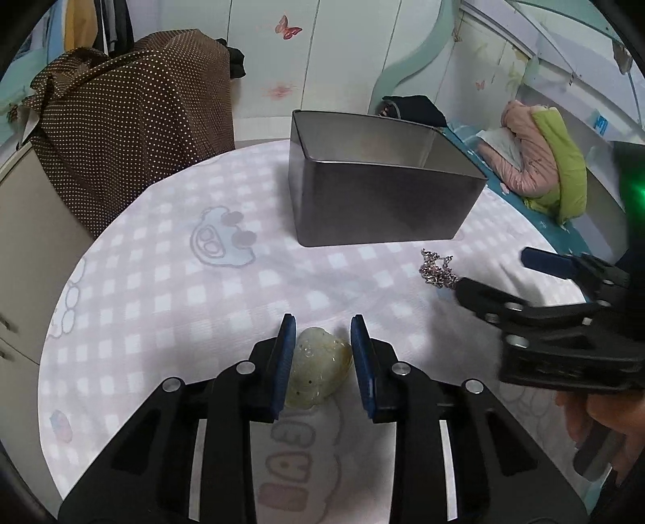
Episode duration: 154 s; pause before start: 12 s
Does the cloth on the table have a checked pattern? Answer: Yes, it does
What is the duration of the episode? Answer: 154 s
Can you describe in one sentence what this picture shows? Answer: Two black grippers work over a round table with a checked cloth, holding a grey metal box, a small chain and a pale, rounded lump, in what looks like a bedroom.
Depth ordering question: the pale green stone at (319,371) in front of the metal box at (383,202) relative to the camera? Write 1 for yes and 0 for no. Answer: 1
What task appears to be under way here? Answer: Picking up a small object
